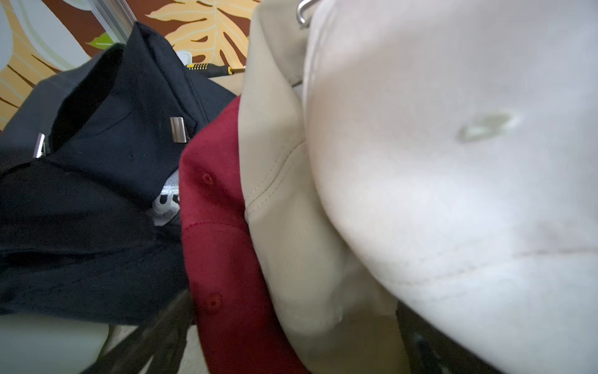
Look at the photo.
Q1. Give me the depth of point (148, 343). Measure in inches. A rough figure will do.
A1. Approximately 3 in.

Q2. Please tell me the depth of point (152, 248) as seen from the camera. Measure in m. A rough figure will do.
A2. That's 0.12 m.

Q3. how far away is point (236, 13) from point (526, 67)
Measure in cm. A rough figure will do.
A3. 43 cm or so.

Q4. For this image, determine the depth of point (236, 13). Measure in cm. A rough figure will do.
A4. Around 36 cm.

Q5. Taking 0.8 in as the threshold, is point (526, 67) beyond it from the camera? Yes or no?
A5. yes

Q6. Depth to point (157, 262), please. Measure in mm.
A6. Close to 124 mm.

